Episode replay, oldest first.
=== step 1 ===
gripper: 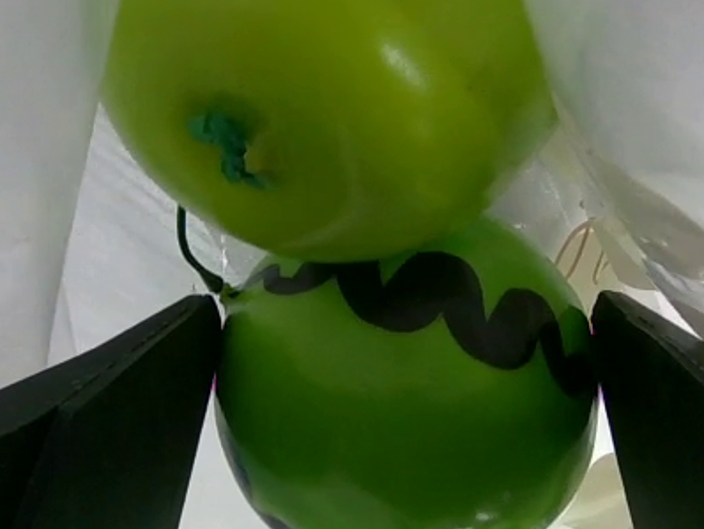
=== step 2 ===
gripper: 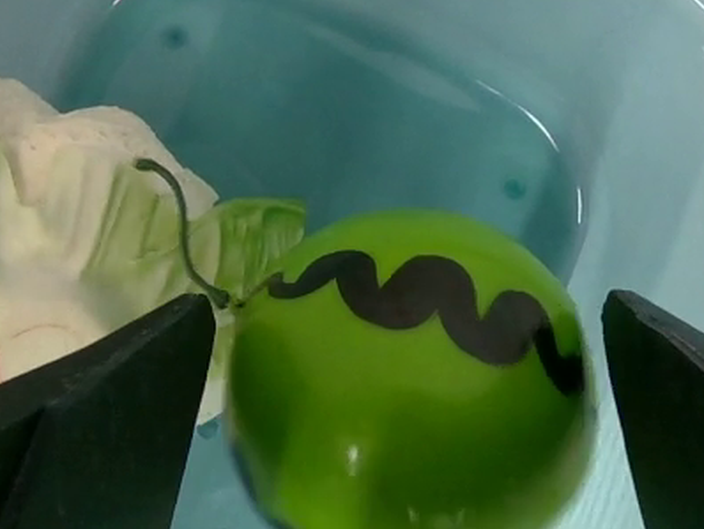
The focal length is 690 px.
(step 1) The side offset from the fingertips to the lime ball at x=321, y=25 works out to 1.2 cm left.
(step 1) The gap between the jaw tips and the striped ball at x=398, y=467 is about 3.9 cm.
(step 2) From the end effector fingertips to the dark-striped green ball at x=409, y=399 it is 3.0 cm.
